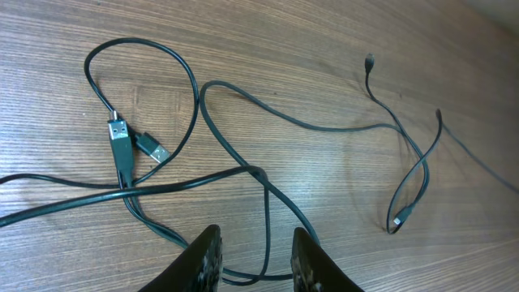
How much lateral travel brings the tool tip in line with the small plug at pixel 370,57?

right 0.161 metres

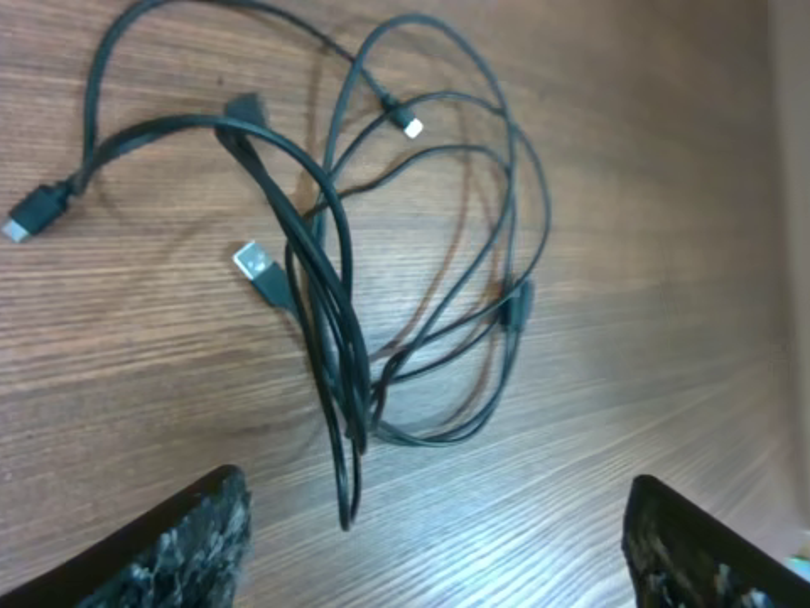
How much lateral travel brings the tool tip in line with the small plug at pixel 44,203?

left 0.136 metres

